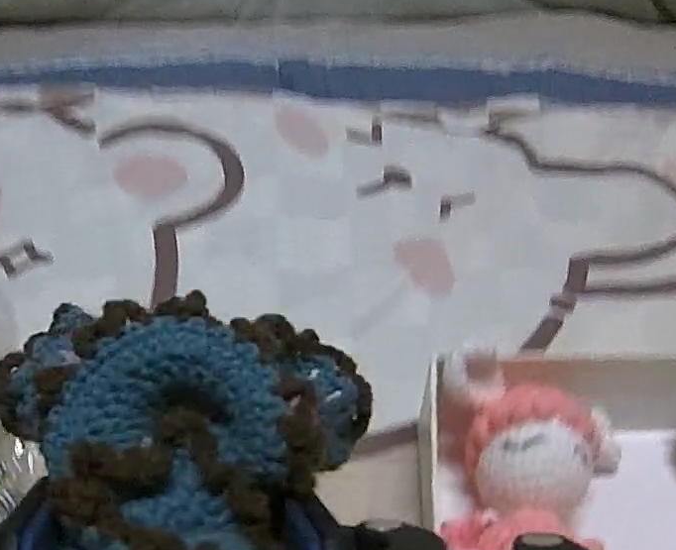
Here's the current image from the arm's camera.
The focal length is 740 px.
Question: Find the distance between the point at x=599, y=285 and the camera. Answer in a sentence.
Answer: It's roughly 39.7 centimeters from the lens.

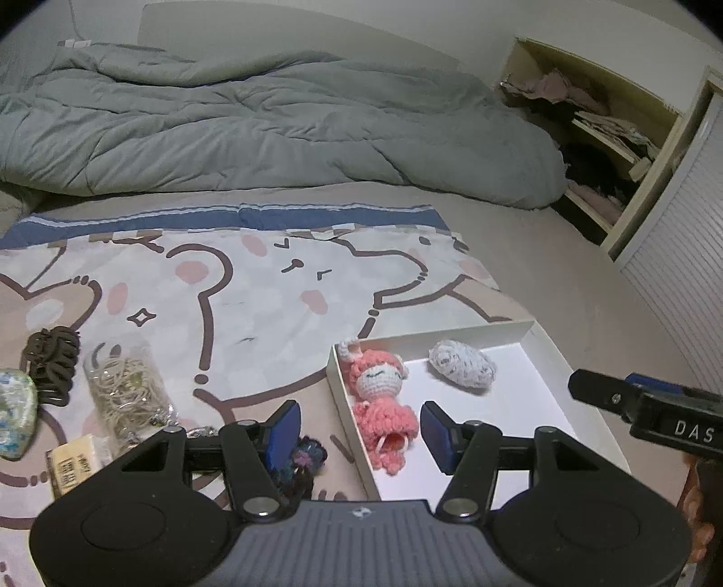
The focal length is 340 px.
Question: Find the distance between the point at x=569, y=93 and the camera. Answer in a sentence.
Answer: It's roughly 91.5 centimeters from the lens.

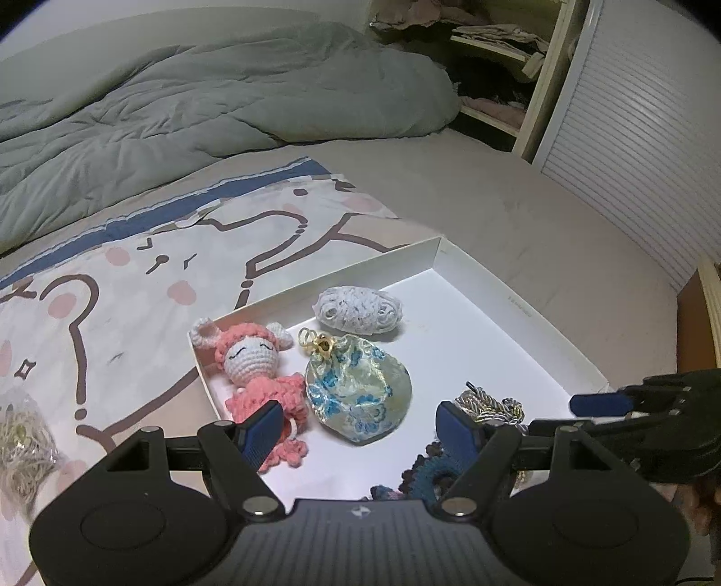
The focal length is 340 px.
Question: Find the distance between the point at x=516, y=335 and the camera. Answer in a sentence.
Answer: It's roughly 36.5 centimeters from the lens.

